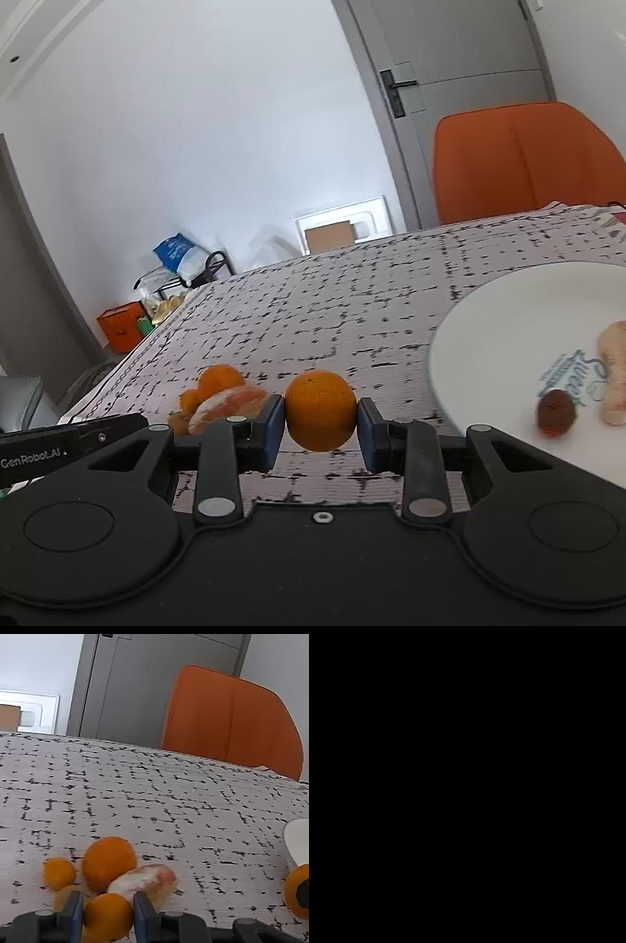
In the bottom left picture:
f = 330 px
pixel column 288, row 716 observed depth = 0.932 m
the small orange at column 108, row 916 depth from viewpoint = 0.125 m
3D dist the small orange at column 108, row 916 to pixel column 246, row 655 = 1.897 m
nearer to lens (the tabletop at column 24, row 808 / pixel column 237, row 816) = The tabletop at column 24, row 808
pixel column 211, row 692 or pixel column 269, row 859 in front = Pixel column 269, row 859
